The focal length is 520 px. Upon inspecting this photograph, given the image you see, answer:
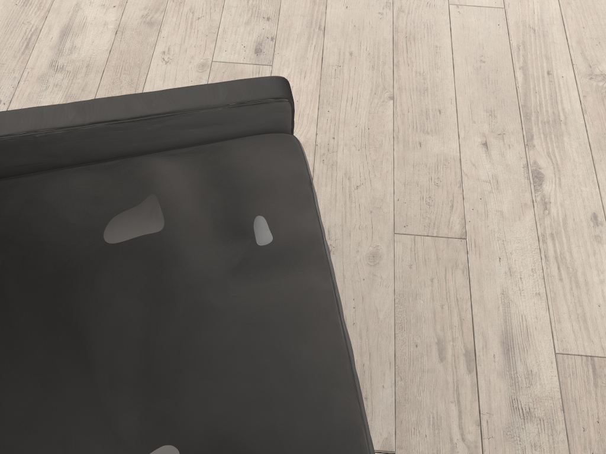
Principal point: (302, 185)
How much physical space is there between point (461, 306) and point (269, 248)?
2.44 ft

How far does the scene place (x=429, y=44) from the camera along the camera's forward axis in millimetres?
1936

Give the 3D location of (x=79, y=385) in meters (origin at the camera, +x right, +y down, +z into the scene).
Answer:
(-0.38, 0.34, 0.88)

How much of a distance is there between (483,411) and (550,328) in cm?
31

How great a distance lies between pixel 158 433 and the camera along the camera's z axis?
84 centimetres

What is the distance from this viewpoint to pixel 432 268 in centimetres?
153

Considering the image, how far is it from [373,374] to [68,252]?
0.83 metres

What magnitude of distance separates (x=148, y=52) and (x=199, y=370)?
134cm

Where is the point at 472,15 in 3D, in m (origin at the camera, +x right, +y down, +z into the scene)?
(0.65, -0.65, 2.01)

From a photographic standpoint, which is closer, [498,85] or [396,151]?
[396,151]

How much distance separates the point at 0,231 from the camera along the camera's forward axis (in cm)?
103

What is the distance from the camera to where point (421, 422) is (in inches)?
52.4

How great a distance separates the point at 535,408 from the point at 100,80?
1686 mm

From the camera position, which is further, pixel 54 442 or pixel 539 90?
pixel 539 90

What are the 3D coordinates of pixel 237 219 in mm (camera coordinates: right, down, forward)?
(-128, 66, 1014)

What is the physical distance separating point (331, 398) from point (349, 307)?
60 centimetres

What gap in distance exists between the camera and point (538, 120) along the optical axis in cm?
178

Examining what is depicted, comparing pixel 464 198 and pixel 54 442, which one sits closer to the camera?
pixel 54 442

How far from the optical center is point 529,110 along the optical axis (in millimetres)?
1800

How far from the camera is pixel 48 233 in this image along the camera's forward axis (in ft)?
3.32

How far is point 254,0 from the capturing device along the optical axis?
6.65 ft

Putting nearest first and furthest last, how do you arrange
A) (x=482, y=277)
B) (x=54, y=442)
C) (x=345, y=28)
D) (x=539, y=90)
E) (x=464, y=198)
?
(x=54, y=442) → (x=482, y=277) → (x=464, y=198) → (x=539, y=90) → (x=345, y=28)

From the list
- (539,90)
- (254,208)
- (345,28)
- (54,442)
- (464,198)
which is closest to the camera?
(54,442)
